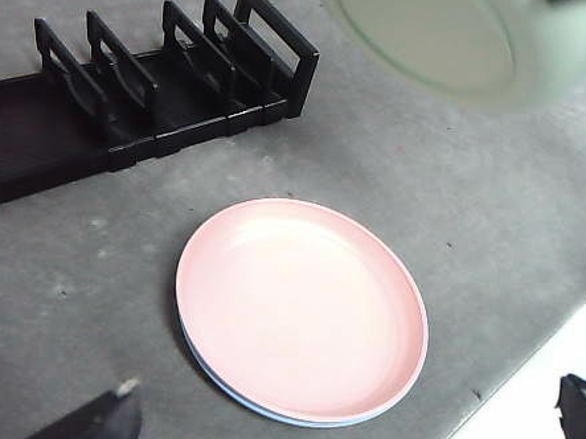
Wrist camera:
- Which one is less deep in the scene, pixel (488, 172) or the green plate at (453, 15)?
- I'd say the green plate at (453, 15).
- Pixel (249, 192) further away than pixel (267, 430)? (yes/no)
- Yes.
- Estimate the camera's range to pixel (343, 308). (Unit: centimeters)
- 49.5 centimetres or so.
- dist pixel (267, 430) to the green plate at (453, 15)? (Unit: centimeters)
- Around 29.7 centimetres, point to point.
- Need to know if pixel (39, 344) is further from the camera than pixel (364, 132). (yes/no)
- No.
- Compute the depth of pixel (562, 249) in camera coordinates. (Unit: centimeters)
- 63.1 centimetres from the camera.
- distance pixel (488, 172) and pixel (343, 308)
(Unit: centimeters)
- roughly 29.5 centimetres
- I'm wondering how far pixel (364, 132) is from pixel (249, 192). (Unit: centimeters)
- Just about 17.4 centimetres.
